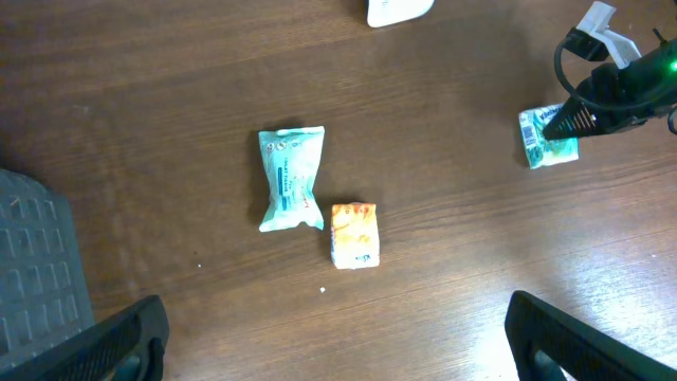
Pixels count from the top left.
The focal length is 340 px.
- How deep is the green packet located at 548,152 relative to the fingertips, in the gripper's pointing direction? Tell me briefly.
- Looks like 34.1 centimeters.
- gripper pushed 49 centimeters where it points... still short of the teal pouch located at 290,147? Yes or no?
- No.
- Does the end effector have to travel left to line up with the green packet located at 548,152? Yes or no?
- No.
